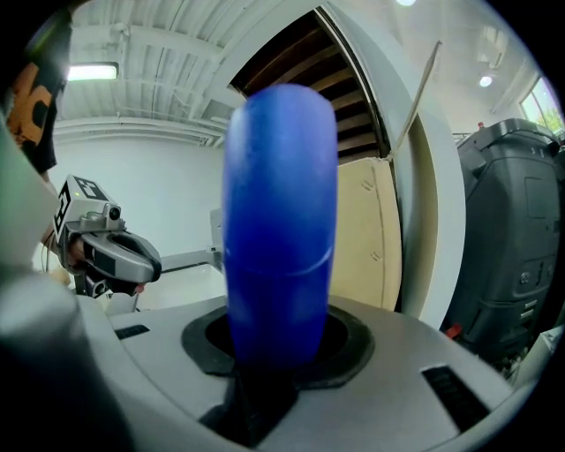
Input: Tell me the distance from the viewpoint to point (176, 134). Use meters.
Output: It's 1.71 m away.
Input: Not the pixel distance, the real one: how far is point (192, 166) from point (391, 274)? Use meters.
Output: My estimate is 2.96 m.
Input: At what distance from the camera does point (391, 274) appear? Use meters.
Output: Depth: 0.20 m.
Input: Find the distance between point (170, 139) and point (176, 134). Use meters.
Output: ~0.17 m
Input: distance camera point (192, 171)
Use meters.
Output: Somewhere near 2.16 m.
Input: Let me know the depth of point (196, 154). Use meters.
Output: Around 2.16 m.
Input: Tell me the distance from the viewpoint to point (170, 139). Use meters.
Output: Close to 1.76 m.
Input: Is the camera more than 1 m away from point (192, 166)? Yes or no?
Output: Yes
